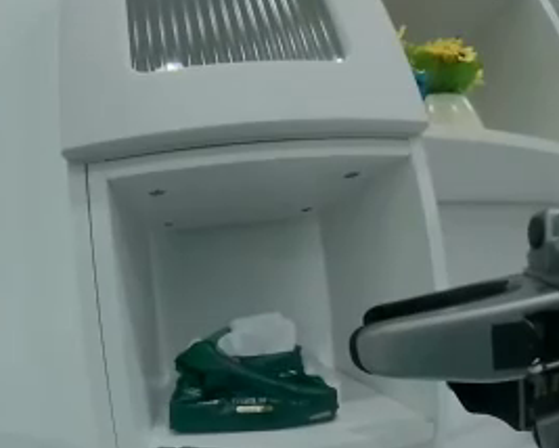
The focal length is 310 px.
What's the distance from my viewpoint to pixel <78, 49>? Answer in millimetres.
218

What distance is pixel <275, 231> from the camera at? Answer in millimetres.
482

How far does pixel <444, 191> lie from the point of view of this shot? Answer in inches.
19.5

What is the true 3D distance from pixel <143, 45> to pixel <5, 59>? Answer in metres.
0.453

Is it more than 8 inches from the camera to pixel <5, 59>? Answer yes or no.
yes

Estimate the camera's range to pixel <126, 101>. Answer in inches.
8.5

